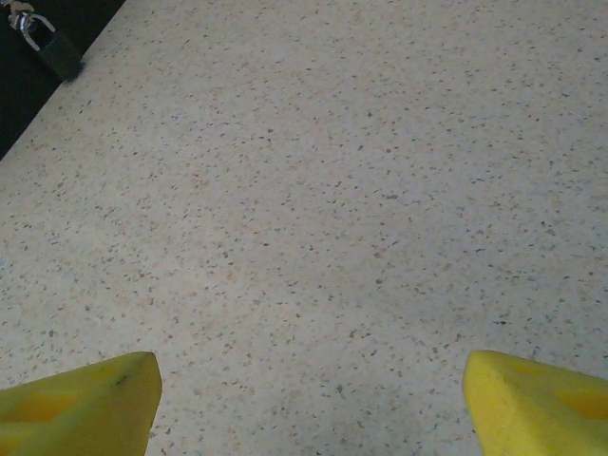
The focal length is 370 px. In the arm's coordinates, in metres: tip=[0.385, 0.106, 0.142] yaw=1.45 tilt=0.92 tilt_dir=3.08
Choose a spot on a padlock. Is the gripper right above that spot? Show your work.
Padlock: pixel (57, 55)
Spot straight below the gripper: (329, 394)
Gap right in the picture ~ -0.223 m
Gap up in the picture ~ 0.270 m
Picture right, in the arm's axes = (cos(yaw), sin(yaw)) = (cos(1.45), sin(1.45)) = (0.121, 0.993)
Picture up, in the arm's axes = (-sin(yaw), cos(yaw)) = (-0.993, 0.121)
Move = gap right * picture right + gap up * picture up = -0.223 * (0.121, 0.993) + 0.270 * (-0.993, 0.121) = (-0.295, -0.189) m
Goal = tip + move = (0.385, 0.106) + (-0.295, -0.189) = (0.090, -0.083) m
Distance to move = sqrt((-0.295)**2 + (-0.189)**2) = 0.350 m
Lined up (within 0.02 m)? 0.350 >= 0.02, so no
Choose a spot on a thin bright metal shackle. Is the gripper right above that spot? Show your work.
Thin bright metal shackle: pixel (28, 24)
Spot straight below the gripper: (329, 394)
Gap right in the picture ~ -0.228 m
Gap up in the picture ~ 0.273 m
Picture right, in the arm's axes = (cos(yaw), sin(yaw)) = (cos(1.45), sin(1.45)) = (0.121, 0.993)
Picture up, in the arm's axes = (-sin(yaw), cos(yaw)) = (-0.993, 0.121)
Move = gap right * picture right + gap up * picture up = -0.228 * (0.121, 0.993) + 0.273 * (-0.993, 0.121) = (-0.299, -0.193) m
Goal = tip + move = (0.385, 0.106) + (-0.299, -0.193) = (0.086, -0.087) m
Distance to move = sqrt((-0.299)**2 + (-0.193)**2) = 0.356 m
Lined up (within 0.02 m)? 0.356 >= 0.02, so no
